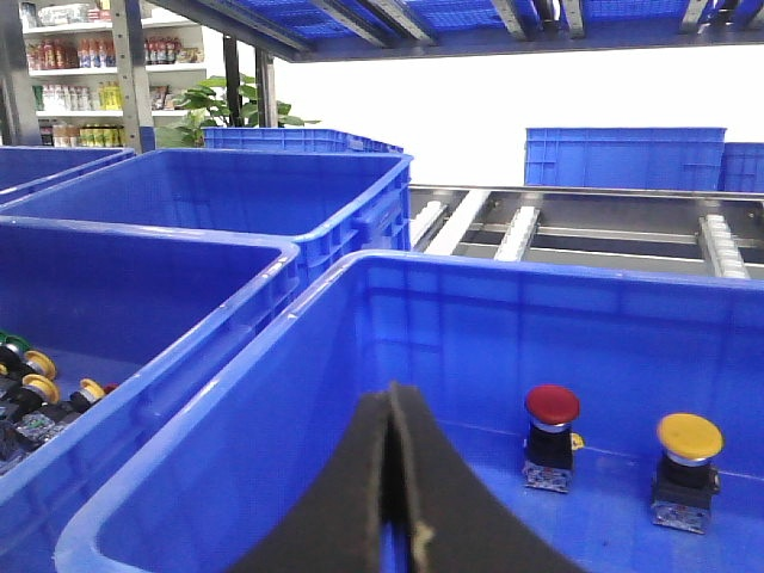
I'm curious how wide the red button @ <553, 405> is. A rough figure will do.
4 centimetres
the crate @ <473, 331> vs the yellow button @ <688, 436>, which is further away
the crate
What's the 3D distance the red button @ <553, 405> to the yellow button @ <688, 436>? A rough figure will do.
9 centimetres
